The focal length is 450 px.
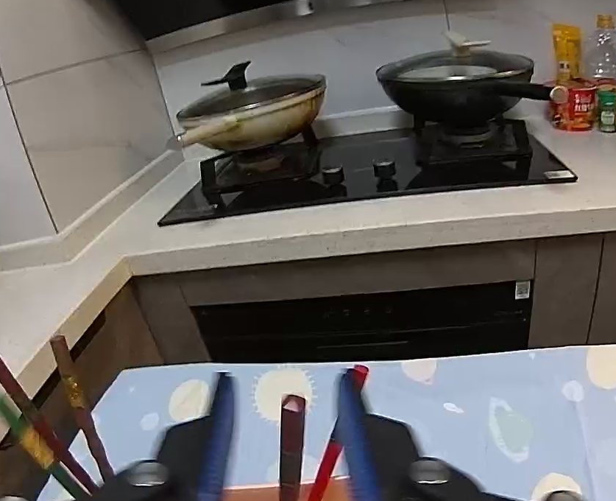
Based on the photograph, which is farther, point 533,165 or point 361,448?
point 533,165

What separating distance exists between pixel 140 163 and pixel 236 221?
44.8cm

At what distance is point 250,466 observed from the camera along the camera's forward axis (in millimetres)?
387

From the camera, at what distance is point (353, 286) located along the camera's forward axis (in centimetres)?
71.9

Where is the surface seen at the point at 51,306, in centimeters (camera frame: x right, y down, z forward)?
(-39.9, 8.4, 63.0)

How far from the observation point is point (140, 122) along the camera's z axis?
108.4 centimetres

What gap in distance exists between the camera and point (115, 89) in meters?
0.97

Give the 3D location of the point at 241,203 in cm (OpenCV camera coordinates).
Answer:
(-12.3, -8.7, 83.5)

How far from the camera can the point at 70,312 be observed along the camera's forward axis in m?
0.61

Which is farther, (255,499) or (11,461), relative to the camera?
(11,461)

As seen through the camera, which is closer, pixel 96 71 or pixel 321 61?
pixel 96 71

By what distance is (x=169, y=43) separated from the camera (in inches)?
42.58

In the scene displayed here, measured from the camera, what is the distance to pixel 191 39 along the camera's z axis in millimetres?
1071

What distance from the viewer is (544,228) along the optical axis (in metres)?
0.61

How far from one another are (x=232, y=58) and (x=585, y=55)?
93.7cm

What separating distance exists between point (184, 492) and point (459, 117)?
0.85m

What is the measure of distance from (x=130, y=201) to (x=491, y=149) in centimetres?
78.1

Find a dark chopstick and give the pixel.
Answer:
(291, 465)
